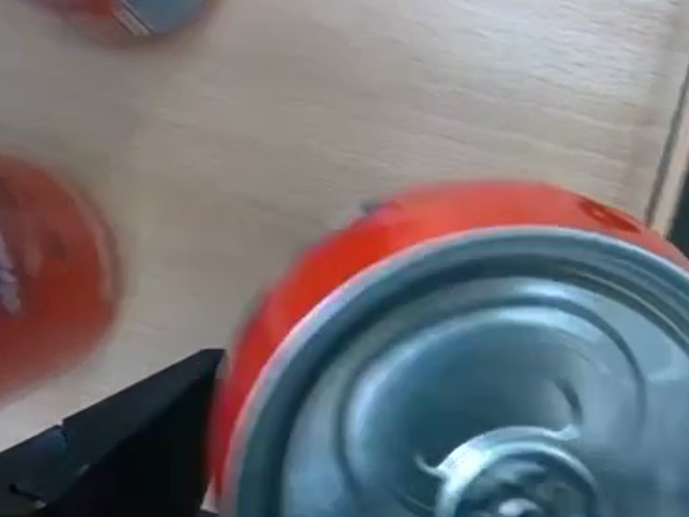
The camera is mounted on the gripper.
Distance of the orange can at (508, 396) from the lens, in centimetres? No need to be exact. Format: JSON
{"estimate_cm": 7}
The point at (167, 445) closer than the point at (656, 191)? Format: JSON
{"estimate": true}
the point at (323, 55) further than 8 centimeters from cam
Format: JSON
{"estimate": true}
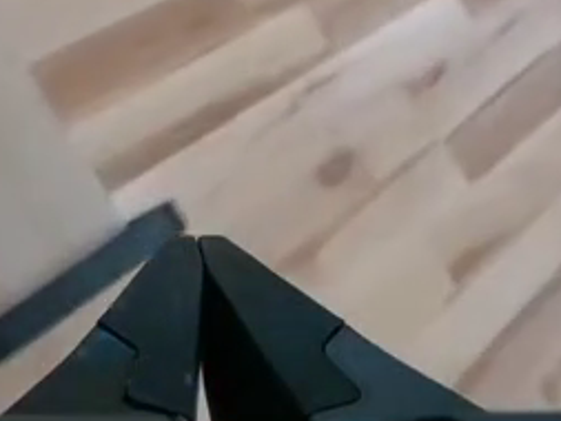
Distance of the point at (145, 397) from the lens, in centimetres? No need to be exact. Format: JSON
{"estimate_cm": 6}
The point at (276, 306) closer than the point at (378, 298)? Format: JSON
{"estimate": true}
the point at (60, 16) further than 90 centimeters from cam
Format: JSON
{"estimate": false}
